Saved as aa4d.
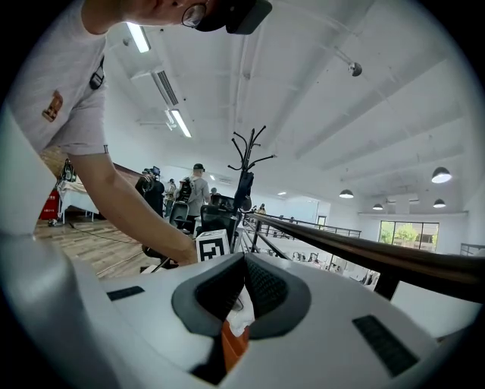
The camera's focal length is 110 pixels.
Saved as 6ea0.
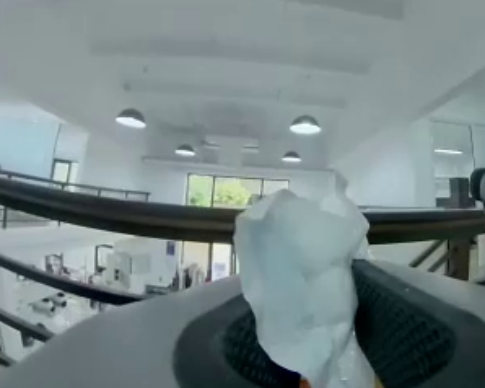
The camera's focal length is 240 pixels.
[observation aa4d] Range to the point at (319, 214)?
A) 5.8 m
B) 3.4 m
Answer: A
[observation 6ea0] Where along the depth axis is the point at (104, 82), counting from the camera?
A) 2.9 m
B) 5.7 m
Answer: B
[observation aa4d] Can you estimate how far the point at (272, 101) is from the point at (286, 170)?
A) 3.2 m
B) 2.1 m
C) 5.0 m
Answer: A
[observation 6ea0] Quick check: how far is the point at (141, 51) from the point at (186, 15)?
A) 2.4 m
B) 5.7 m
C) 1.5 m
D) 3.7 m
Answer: C
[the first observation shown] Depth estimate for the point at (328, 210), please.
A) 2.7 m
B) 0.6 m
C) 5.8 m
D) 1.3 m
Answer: C
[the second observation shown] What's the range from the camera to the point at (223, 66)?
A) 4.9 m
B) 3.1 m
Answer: A
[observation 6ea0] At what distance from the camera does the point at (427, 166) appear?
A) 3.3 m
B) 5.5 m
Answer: A
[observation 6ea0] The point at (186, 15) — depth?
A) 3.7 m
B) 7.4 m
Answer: A
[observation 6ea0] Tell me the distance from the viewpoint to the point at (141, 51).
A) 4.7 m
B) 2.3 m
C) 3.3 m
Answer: A
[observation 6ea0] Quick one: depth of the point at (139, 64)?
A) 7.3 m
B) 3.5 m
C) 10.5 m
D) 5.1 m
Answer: D
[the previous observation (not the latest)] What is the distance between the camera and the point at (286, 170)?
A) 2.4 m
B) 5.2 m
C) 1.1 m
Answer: B
